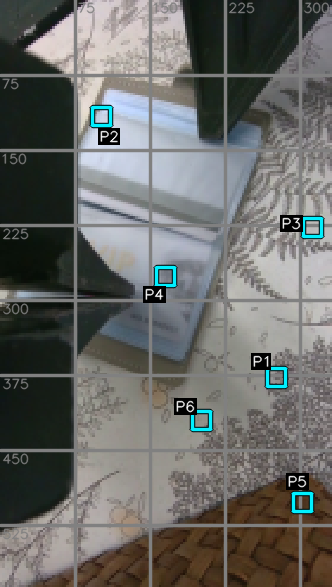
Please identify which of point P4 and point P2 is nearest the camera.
point P4
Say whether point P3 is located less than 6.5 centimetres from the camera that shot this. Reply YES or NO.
NO.
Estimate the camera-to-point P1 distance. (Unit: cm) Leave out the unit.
14.6
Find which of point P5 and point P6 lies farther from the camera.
point P6
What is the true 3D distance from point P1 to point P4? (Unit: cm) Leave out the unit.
7.4
